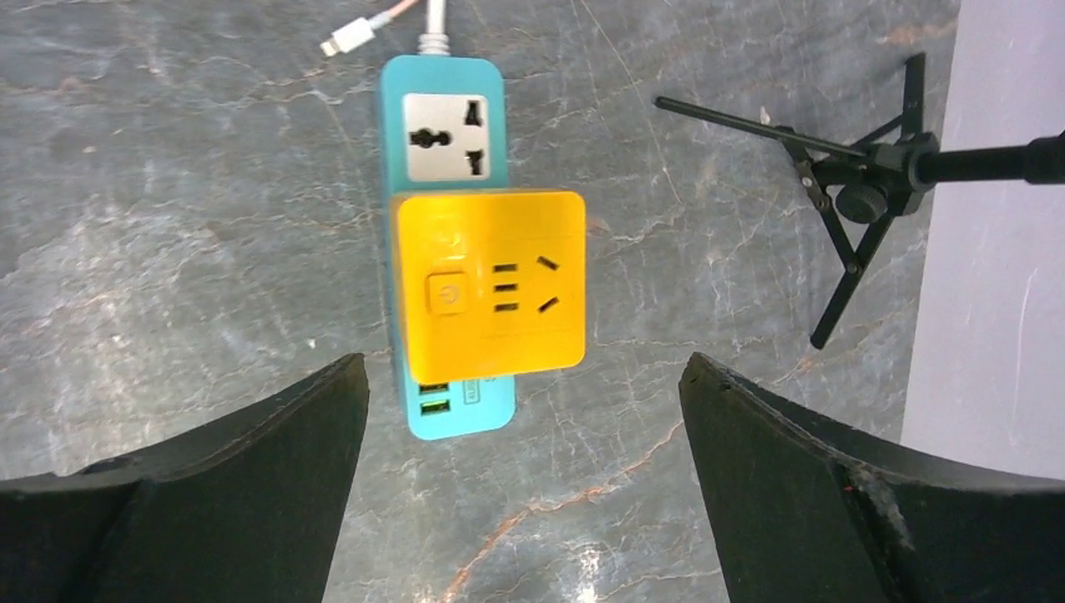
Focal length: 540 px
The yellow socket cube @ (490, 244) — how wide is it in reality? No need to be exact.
It measures about 6 cm.
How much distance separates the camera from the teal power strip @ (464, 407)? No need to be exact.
Close to 24 cm.
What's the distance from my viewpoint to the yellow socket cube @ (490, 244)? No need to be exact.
Around 17 cm.
